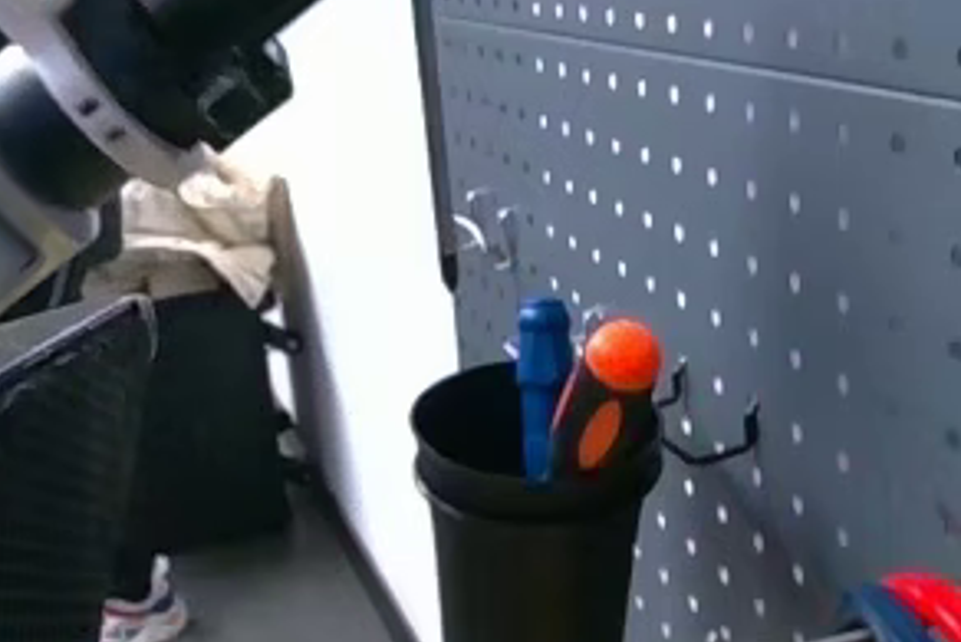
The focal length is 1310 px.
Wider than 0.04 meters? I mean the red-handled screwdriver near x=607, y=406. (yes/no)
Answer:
no
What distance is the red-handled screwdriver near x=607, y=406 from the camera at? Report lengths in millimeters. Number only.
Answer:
370
